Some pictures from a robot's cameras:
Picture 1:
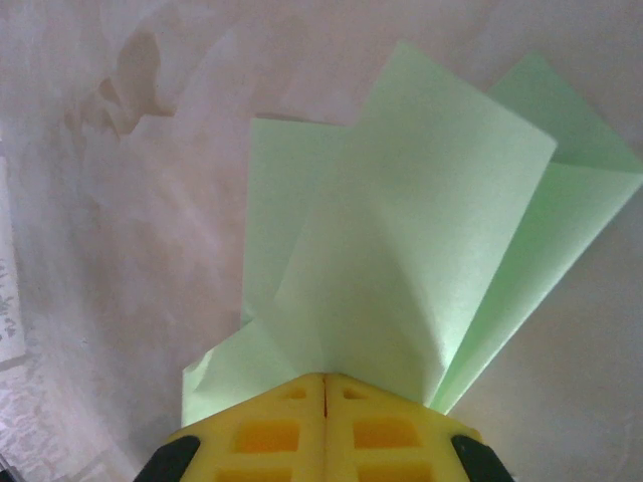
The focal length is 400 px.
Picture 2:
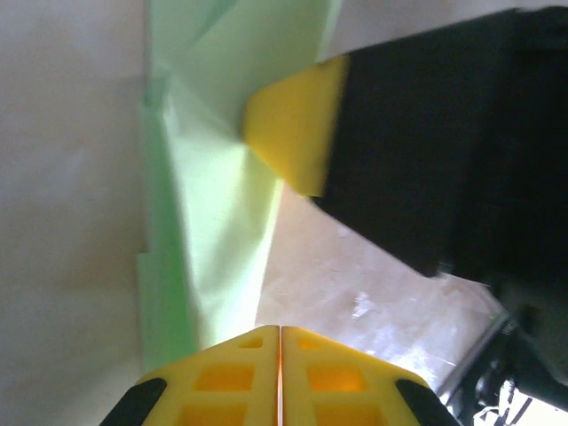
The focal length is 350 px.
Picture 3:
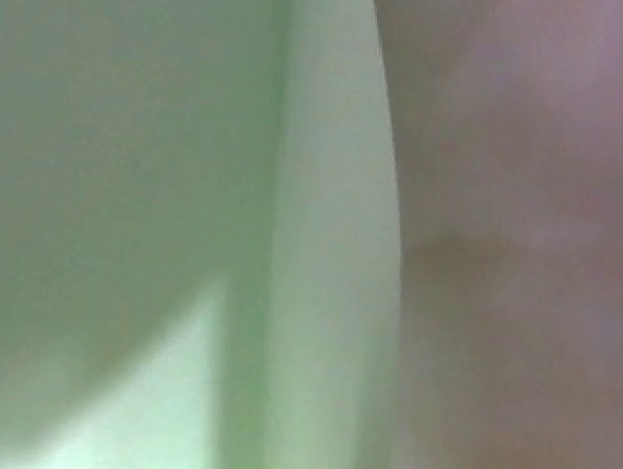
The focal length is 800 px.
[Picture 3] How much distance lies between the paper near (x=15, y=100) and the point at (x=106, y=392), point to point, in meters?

0.04

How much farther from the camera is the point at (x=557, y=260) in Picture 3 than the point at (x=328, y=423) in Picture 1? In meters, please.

0.02

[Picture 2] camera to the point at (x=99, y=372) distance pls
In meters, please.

0.09

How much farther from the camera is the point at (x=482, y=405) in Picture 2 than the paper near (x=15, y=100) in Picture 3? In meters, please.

0.19

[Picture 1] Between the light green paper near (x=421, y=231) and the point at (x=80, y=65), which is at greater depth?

point at (x=80, y=65)

